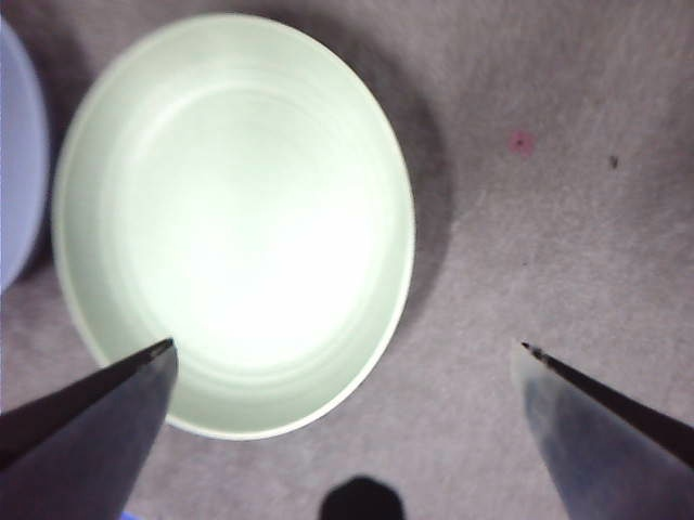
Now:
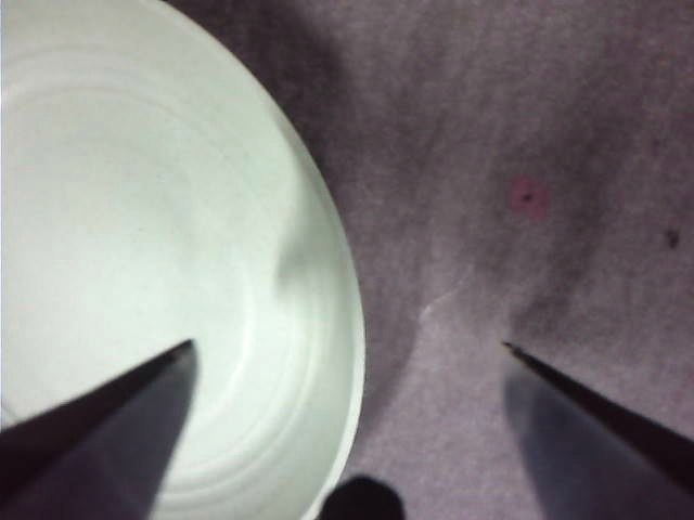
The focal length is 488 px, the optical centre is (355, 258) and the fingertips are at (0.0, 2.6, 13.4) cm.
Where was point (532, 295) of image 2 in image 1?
[525, 206]
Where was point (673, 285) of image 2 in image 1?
[618, 193]
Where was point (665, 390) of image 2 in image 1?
[620, 266]
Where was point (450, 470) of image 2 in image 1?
[474, 342]
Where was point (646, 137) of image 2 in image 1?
[592, 99]
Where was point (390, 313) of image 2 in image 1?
[431, 229]
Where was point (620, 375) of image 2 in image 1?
[589, 258]
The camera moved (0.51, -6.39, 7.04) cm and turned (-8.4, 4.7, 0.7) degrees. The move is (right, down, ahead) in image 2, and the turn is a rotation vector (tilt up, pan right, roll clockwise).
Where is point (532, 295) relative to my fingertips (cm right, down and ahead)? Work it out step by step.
Same point in image 1: (525, 206)
Lens distortion: small
Corrected for the turn = (525, 206) rotated by (8.4, -4.7, -0.7) degrees = (484, 132)
Shift in y = 132 - 295 = -163 px
Pixels from centre = 132 - 258 = -126 px
Depth = (focal length * move down - pixels from centre * move ahead) / shift = (488 * (-6.39) - (-126) * 7.04) / (-163) = (-3118.32 - (-887.04)) / (-163) = -2231.28 / (-163) = 13.7 cm
Right of the camera = (x - centre x) * depth / focal length = (532 - 355) * 13.7 / 488 = 5.0 cm
Down from the camera = (y - centre y) * depth / focal length = (295 - 258) * 13.7 / 488 = 1.0 cm
From the fingertips = (right, down, depth) - fingertips = (5.0, 1.0, 13.7) - (0.0, 2.6, 13.4) = (5.0, -1.6, 0.3) cm
Between the fingers? maybe
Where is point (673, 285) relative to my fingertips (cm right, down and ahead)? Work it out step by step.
Same point in image 1: (618, 193)
Lens distortion: small
Corrected for the turn = (618, 193) rotated by (8.4, -4.7, -0.7) degrees = (574, 119)
Shift in y = 119 - 285 = -166 px
Pixels from centre = 119 - 258 = -139 px
Depth = (focal length * move down - pixels from centre * move ahead) / shift = (488 * (-6.39) - (-139) * 7.04) / (-166) = (-3118.32 - (-978.56)) / (-166) = -2139.76 / (-166) = 12.9 cm
Right of the camera = (x - centre x) * depth / focal length = (673 - 355) * 12.9 / 488 = 8.4 cm
Down from the camera = (y - centre y) * depth / focal length = (285 - 258) * 12.9 / 488 = 0.7 cm
From the fingertips = (right, down, depth) - fingertips = (8.4, 0.7, 12.9) - (0.0, 2.6, 13.4) = (8.4, -1.9, -0.5) cm
Between the fingers? no
